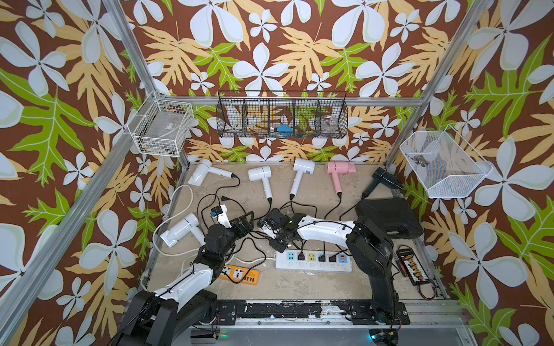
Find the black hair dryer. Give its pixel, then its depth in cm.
(383, 176), 110.9 cm
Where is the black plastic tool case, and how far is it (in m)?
(400, 222), 0.919 m
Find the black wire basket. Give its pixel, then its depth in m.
(245, 114), 0.983 m
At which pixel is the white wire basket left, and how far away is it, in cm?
(162, 128), 86.5 cm
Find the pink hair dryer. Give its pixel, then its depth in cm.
(334, 168), 113.6 cm
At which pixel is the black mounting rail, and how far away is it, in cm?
(361, 313), 75.6 cm
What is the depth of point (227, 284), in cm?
82.6
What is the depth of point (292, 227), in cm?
66.4
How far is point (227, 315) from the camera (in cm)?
75.1
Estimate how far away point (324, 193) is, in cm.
109.9
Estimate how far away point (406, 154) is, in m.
0.92
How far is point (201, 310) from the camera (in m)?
0.62
